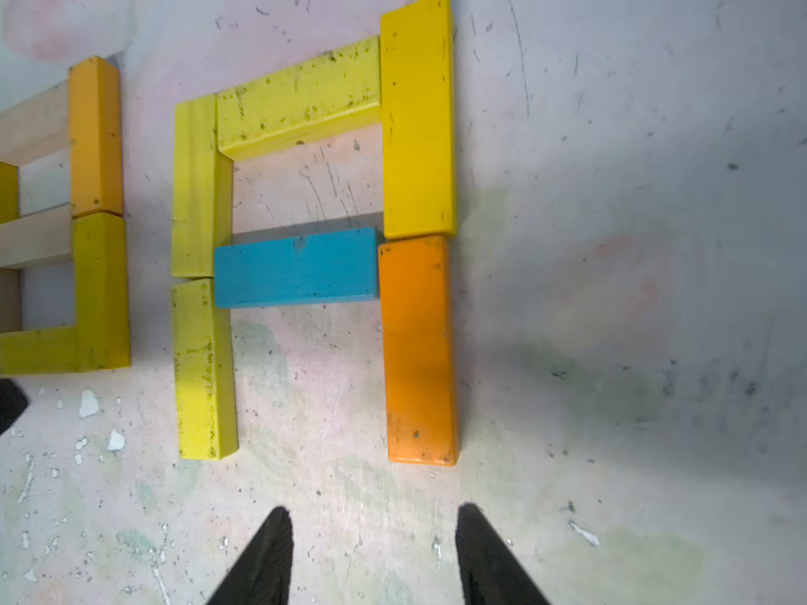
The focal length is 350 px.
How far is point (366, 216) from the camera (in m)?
0.173
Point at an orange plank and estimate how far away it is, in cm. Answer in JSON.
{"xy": [414, 269], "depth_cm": 14.9}
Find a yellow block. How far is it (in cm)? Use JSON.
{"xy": [314, 99], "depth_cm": 16.8}
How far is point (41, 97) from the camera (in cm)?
24.4
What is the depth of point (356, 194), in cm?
17.5
